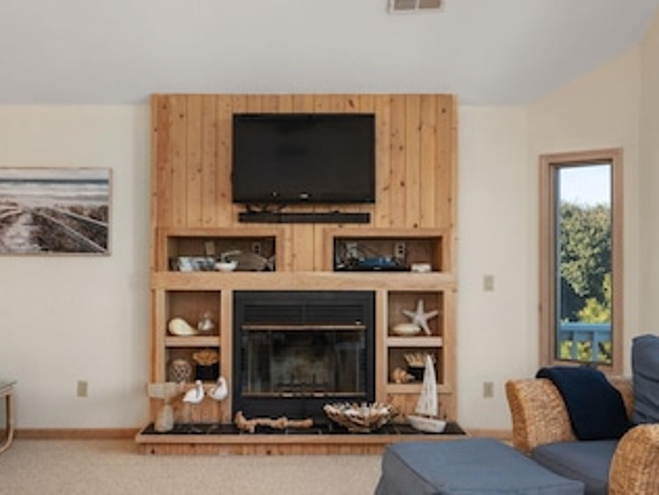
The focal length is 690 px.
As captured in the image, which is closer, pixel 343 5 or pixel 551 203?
pixel 343 5

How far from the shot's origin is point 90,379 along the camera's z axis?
5.03 meters

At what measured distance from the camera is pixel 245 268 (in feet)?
16.4

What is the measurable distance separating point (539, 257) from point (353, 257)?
1364 millimetres

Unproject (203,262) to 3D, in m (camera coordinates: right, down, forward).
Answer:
(-0.92, 0.10, 4.95)

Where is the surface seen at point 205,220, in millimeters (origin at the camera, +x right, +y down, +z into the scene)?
(-905, -198, 4945)

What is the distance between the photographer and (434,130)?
5.01 meters

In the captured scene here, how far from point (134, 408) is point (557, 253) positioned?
3324mm

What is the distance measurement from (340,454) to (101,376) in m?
1.86

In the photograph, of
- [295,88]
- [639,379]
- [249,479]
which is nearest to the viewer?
[639,379]

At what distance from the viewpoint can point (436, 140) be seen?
5.02m

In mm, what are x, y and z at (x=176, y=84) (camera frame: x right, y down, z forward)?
(-1093, -1156, 4828)

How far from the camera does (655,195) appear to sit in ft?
14.7

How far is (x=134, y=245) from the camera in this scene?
5058 mm

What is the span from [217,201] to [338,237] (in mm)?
919

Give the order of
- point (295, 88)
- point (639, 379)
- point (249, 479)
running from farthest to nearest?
point (295, 88)
point (249, 479)
point (639, 379)

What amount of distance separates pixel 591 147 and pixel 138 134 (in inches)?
129

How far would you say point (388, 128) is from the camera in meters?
4.98

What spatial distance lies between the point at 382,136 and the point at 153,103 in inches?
65.9

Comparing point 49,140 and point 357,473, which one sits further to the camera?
point 49,140

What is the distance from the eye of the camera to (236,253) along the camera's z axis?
505 centimetres

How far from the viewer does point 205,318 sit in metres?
5.08

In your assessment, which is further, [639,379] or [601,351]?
[601,351]
